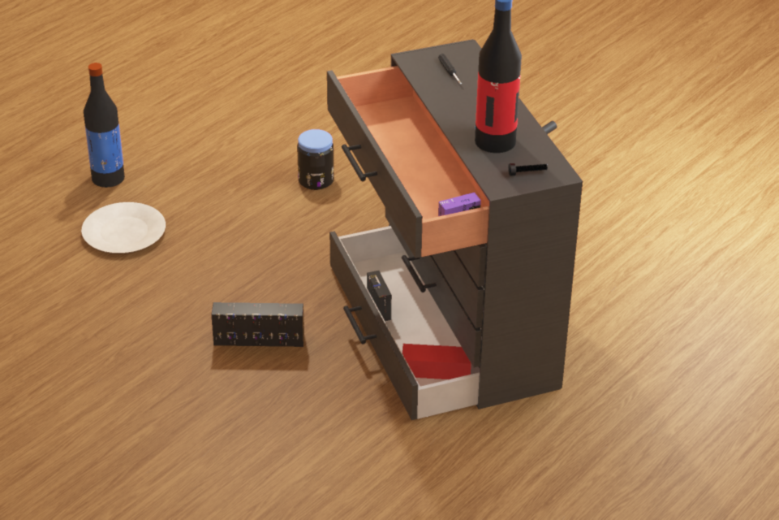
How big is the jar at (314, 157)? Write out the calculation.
Physical size: about 13.7 cm
Edge pixels: (314, 129), (316, 189)
Size in pixels = sqrt((316 - 314)^2 + (189 - 129)^2) = 60 px
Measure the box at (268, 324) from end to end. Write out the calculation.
Physical size: about 18.5 cm
Edge pixels: (212, 323), (303, 325)
Size in pixels = sqrt((303 - 212)^2 + (325 - 323)^2) = 91 px
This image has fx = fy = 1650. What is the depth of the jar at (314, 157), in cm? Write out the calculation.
Distance = focal length * physical size / size in pixels = 1650 * 13.7 / 60 = 376.8 cm
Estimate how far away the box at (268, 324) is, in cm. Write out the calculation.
Distance = focal length * physical size / size in pixels = 1650 * 18.5 / 91 = 335.4 cm
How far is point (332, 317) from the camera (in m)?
3.444
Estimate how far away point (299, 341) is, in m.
3.360
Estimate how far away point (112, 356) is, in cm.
334.2
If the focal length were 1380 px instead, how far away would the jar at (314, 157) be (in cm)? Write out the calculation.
Distance = focal length * physical size / size in pixels = 1380 * 13.7 / 60 = 315.1 cm
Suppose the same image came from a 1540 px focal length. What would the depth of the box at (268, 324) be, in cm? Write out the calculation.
Distance = focal length * physical size / size in pixels = 1540 * 18.5 / 91 = 313.1 cm
